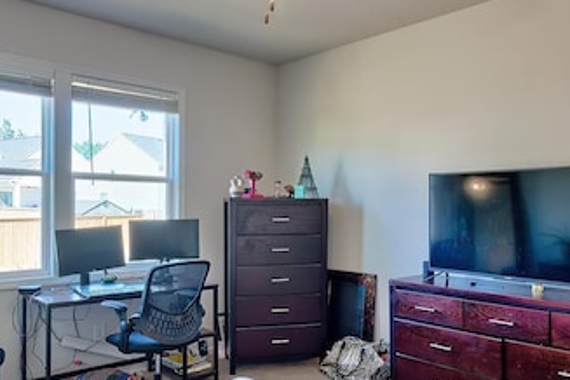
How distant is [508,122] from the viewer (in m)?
3.45

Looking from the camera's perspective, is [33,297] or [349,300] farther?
[349,300]

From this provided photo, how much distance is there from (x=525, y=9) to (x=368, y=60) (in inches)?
54.8

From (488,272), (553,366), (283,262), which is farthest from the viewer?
(283,262)

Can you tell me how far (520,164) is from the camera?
3.37m

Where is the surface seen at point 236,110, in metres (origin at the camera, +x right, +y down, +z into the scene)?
(-0.46, -0.76, 5.00)

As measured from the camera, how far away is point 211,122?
15.8ft

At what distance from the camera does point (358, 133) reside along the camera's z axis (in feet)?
14.7

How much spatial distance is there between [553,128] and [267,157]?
110 inches

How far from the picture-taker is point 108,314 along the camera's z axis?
4.14m

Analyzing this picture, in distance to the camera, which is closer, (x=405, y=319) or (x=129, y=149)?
(x=405, y=319)

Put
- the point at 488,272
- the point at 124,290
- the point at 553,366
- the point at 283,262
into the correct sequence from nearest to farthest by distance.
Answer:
the point at 553,366 < the point at 488,272 < the point at 124,290 < the point at 283,262

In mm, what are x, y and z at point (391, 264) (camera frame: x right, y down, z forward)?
(896, 620, 4174)

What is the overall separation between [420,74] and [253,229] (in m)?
1.85

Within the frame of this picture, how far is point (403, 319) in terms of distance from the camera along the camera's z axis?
3.34 metres

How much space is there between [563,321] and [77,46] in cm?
385

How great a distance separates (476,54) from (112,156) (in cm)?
296

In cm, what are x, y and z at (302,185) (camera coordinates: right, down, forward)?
(17, -4, 470)

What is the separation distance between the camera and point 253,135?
202 inches

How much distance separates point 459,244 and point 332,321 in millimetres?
1745

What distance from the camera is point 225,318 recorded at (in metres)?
4.67

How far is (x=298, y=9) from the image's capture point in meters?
3.79
